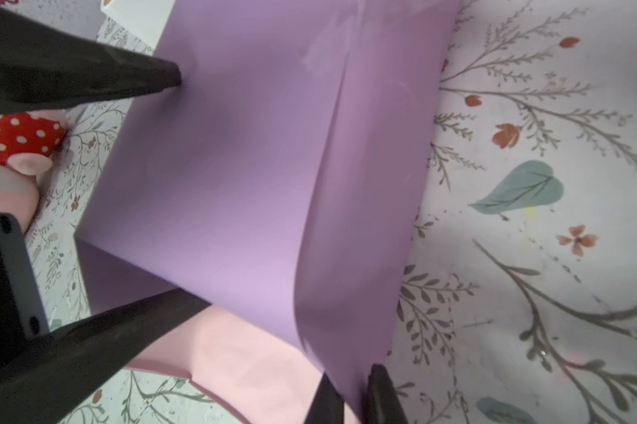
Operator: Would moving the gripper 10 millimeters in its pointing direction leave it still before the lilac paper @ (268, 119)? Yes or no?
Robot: yes
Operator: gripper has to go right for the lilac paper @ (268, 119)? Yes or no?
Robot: no
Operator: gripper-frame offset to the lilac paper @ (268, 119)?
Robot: 26 millimeters left, 70 millimeters up and 27 millimeters forward
